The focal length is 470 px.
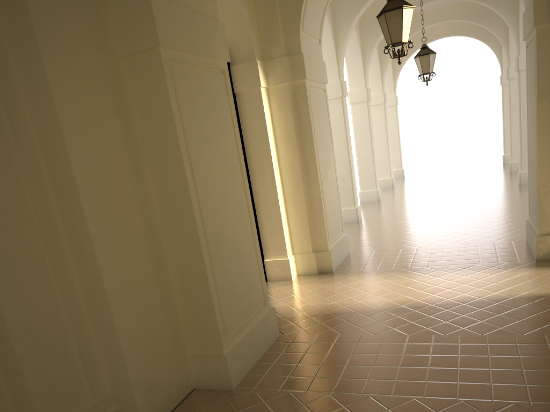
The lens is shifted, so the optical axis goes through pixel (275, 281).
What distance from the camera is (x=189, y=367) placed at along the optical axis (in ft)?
17.6

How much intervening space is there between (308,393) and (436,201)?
1199cm

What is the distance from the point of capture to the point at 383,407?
14.6 feet

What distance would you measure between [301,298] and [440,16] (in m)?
15.9

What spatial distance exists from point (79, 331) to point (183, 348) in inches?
50.5

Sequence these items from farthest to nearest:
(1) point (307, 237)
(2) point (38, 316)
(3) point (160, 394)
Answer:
(1) point (307, 237), (3) point (160, 394), (2) point (38, 316)

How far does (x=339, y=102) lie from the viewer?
43.4ft

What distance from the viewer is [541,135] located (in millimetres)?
7325

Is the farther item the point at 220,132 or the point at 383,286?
the point at 383,286

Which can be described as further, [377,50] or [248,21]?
[377,50]

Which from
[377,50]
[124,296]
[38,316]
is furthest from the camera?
[377,50]

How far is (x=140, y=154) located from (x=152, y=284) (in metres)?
1.31

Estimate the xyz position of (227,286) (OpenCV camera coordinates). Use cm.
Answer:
(-54, 6, 536)

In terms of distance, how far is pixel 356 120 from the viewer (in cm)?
1686

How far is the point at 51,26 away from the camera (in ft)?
12.5

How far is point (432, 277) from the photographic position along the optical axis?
7.95 metres

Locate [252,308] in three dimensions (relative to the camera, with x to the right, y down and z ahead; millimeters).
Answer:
(-287, 343, 5921)

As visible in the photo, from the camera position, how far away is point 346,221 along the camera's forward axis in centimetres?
1416

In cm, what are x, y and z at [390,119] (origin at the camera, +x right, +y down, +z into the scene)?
(577, -810, 2356)

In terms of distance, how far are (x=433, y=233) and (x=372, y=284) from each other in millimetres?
3714

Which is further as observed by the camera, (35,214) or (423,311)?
(423,311)

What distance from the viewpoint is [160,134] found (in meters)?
4.65

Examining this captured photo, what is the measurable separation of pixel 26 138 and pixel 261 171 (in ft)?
17.2
